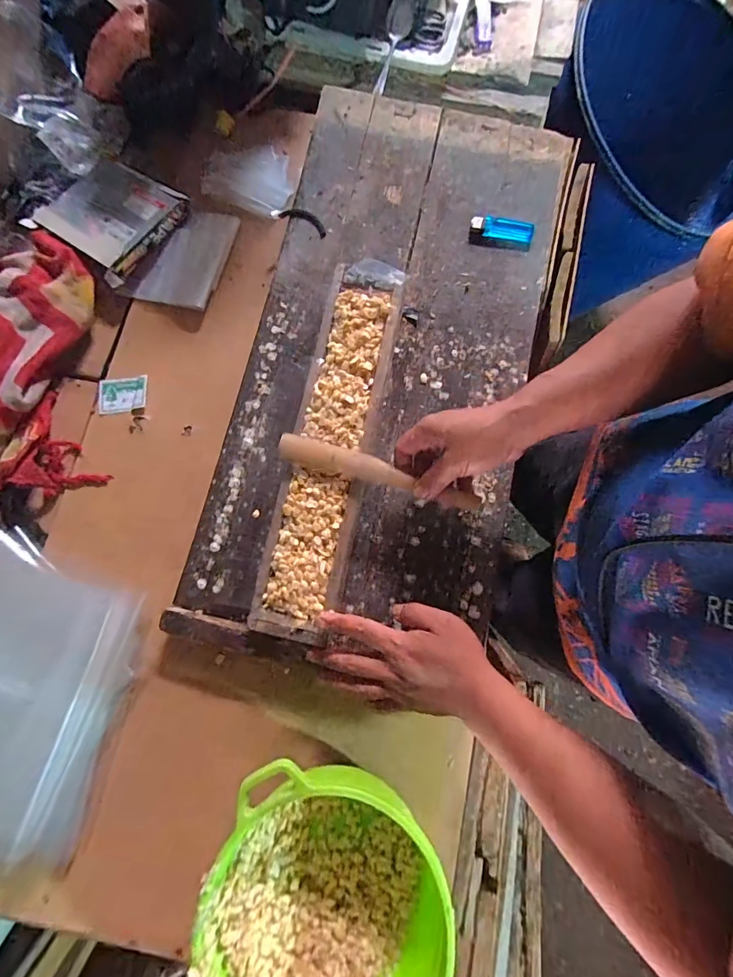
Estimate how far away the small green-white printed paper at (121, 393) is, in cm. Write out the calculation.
Opposite edges: (96, 398), (147, 393)
Real size: about 6.6 cm
Size in the image = sqrt((147 - 96)^2 + (398 - 393)^2) = 51 px
Focal length: about 430 px
Depth = focal length * real size / size in the image = 430 * 6.6 / 51 = 55.6 cm
